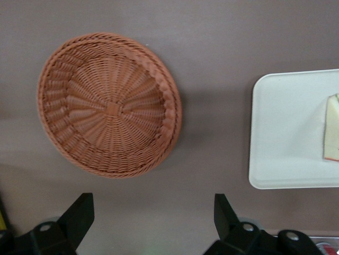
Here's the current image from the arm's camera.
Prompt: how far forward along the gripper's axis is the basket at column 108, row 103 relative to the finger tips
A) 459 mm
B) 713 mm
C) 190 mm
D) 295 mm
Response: D

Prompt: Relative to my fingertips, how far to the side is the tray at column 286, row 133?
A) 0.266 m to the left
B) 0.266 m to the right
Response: B

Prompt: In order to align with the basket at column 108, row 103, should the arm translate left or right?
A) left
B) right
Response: A

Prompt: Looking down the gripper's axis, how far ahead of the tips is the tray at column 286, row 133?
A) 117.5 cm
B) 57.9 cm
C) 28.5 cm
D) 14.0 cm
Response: C

